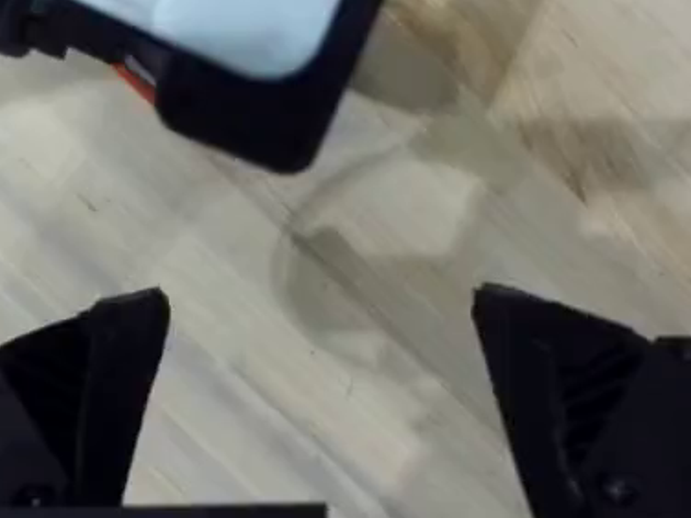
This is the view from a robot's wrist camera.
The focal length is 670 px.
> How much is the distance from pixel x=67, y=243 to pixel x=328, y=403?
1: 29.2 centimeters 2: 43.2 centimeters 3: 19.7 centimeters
3
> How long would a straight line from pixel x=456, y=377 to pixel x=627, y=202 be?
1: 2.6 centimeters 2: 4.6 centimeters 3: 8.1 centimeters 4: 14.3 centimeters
4
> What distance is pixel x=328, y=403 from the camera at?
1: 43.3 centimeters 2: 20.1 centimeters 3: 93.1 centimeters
1
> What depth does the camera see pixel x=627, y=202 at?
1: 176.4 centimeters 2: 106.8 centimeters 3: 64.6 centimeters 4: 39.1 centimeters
4
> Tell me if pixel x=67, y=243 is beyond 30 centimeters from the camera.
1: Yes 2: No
1
